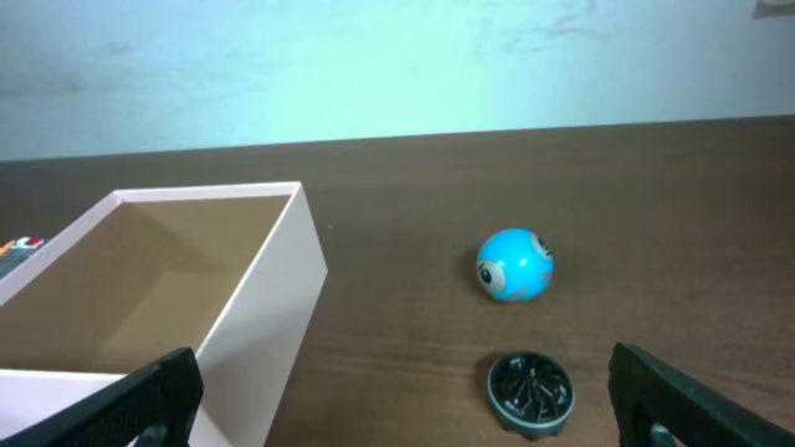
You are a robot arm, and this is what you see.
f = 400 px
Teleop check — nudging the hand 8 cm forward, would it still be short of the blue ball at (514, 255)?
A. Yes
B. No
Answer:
A
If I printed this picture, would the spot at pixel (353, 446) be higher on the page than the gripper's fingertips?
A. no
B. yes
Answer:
A
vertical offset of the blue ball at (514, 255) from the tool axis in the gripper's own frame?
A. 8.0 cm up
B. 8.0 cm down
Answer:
B
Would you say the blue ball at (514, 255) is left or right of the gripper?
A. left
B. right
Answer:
B
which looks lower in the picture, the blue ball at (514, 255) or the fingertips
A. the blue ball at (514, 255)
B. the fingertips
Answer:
B
